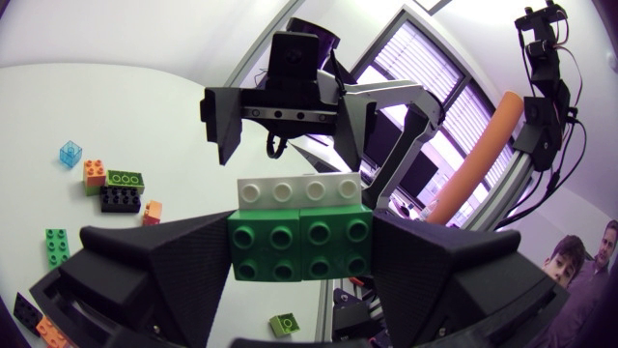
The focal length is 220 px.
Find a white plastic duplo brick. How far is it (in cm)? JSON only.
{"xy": [302, 192], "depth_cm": 11.3}
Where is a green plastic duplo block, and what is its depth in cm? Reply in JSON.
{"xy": [270, 250], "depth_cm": 9.6}
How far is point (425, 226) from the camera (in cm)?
6.7
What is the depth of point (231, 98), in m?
0.152
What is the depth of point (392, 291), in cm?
6.8
